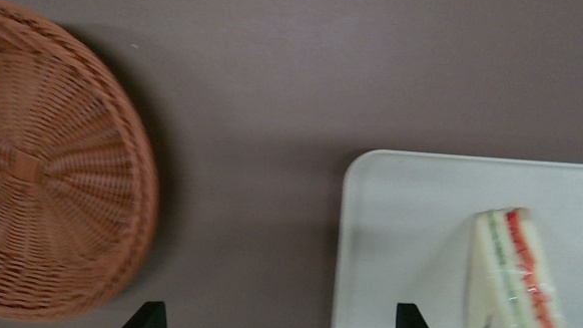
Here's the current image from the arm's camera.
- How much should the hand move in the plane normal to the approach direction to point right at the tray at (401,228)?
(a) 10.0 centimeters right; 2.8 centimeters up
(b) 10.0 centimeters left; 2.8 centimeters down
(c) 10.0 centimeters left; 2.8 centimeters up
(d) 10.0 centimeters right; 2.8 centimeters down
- d
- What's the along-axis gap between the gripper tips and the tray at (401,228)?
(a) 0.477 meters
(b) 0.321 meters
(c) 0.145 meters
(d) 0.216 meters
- d
